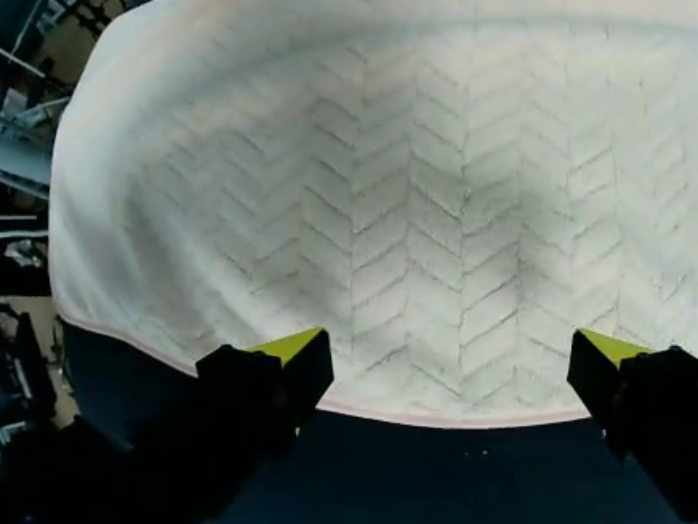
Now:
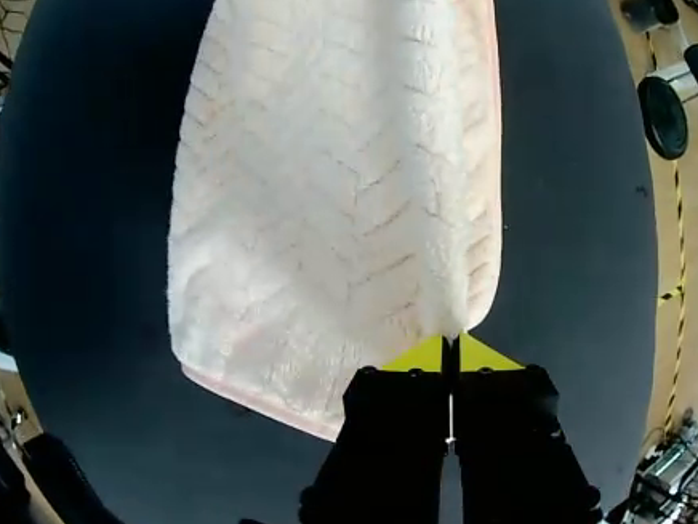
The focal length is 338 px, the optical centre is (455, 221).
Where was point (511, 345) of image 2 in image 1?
hidden
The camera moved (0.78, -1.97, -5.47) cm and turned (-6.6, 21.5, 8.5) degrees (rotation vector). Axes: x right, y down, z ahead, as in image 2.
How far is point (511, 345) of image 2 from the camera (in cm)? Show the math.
Match in image 1: hidden, so can't triangulate
Estimated depth ≈ 24.5 cm
